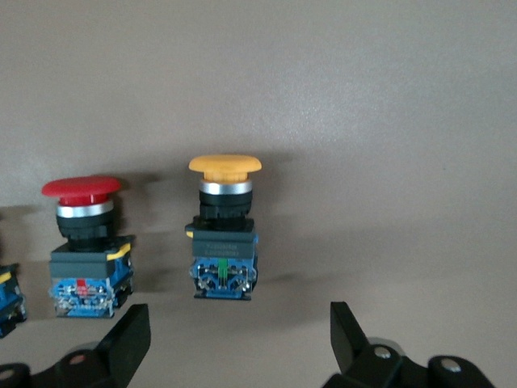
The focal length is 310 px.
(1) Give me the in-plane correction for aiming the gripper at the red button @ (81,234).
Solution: Left: 89 millimetres / up: 37 millimetres.
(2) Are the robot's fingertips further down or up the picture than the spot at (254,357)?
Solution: Up.
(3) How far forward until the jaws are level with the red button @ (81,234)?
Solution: 14 millimetres.
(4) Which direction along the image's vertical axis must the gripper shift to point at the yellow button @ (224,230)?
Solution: Up.
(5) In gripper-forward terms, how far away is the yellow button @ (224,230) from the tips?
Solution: 10 millimetres.
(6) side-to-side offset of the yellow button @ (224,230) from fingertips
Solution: Left: 8 millimetres.
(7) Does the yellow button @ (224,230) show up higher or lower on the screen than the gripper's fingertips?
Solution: Higher.
